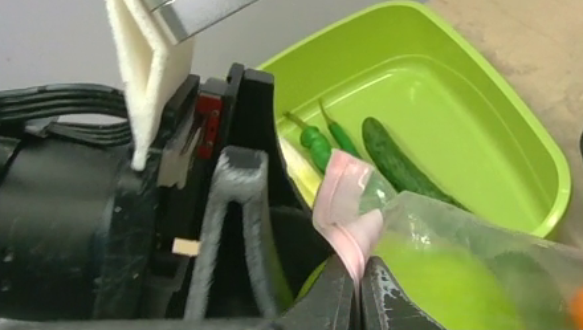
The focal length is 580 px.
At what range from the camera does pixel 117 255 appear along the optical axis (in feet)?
0.494

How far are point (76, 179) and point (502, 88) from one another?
0.378 meters

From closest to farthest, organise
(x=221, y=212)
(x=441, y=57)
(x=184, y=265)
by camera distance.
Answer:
(x=221, y=212), (x=184, y=265), (x=441, y=57)

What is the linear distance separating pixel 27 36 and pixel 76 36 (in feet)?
0.141

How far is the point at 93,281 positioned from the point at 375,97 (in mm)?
507

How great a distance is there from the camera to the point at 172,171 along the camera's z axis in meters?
0.155

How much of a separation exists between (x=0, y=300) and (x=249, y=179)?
0.281ft

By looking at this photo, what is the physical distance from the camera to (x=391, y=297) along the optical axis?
105mm

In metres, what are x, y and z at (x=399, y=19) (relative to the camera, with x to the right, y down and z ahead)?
(0.117, -0.157, 0.601)

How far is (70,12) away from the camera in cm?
58.2

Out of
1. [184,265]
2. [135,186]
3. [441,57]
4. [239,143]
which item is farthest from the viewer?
[441,57]

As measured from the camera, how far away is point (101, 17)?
596mm

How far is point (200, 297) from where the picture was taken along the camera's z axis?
4.96 inches

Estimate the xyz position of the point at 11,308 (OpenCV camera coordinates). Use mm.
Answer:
(-74, 38, 167)

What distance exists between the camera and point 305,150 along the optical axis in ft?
2.077

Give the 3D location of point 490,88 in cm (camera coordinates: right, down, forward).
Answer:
(17.2, -6.6, 47.5)

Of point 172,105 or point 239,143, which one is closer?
point 172,105

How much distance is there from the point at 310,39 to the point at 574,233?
1.115 ft

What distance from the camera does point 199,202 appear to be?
185mm

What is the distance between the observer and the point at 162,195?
158 millimetres

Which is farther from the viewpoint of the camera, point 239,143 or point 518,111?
point 518,111

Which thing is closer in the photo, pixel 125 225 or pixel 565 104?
pixel 125 225

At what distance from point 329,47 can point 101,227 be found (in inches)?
19.79
